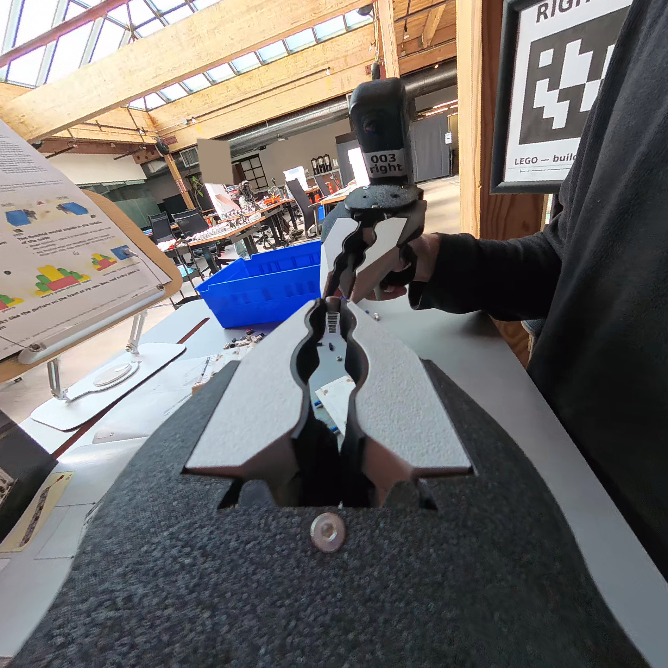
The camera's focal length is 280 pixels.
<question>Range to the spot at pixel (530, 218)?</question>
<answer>about 748 millimeters</answer>
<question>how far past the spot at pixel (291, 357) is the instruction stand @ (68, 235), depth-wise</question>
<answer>about 355 millimeters</answer>
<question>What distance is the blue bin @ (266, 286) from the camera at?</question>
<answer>about 532 millimeters</answer>
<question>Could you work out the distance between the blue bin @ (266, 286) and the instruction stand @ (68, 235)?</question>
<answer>about 314 millimeters</answer>
